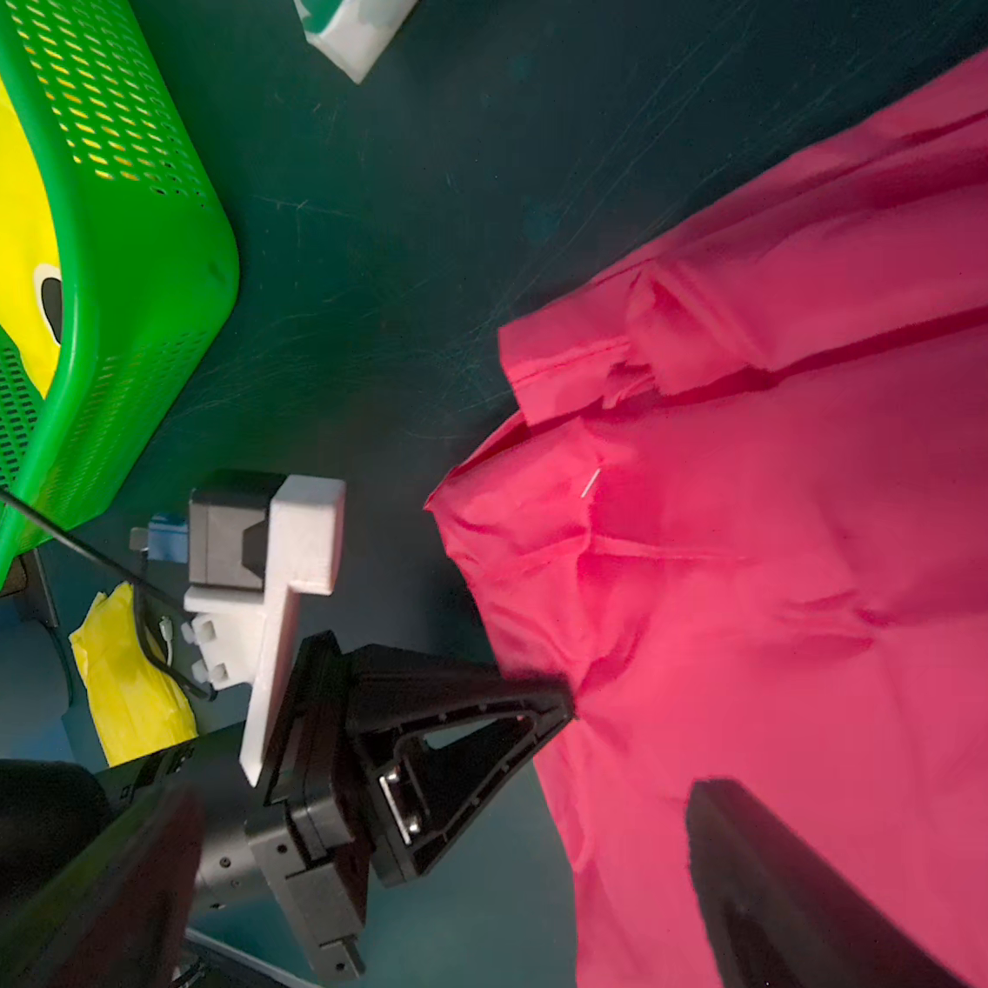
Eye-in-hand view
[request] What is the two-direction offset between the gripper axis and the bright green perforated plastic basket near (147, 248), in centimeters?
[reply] Left: 11.9 cm / up: 6.9 cm.
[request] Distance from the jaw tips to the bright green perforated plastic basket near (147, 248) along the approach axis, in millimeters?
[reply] 203 mm.
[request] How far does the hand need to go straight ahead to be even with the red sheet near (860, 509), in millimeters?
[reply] 67 mm.
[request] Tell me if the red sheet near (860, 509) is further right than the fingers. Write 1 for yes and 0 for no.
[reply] 1
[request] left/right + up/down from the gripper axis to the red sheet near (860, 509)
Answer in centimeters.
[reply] Right: 10.7 cm / up: 2.3 cm.
